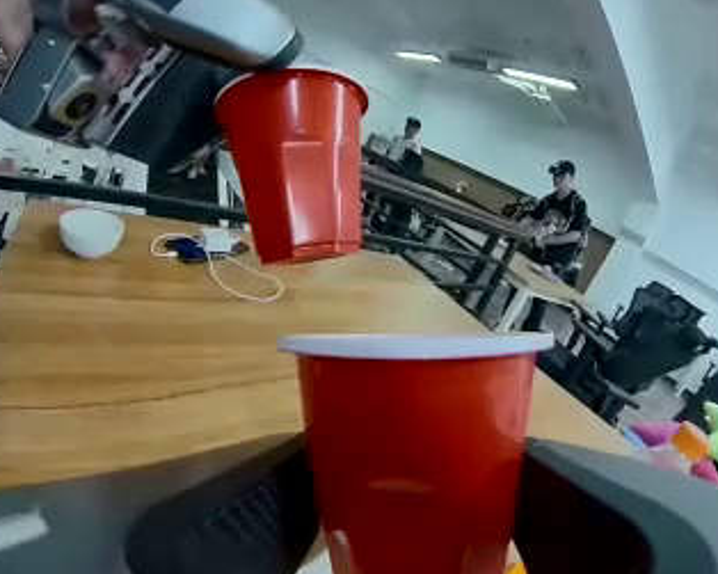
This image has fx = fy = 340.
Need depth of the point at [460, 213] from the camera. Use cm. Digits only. 134.8
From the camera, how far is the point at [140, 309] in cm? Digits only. 43.8
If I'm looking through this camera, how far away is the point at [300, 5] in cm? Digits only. 482.2
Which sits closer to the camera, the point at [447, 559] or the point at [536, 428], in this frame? point at [447, 559]
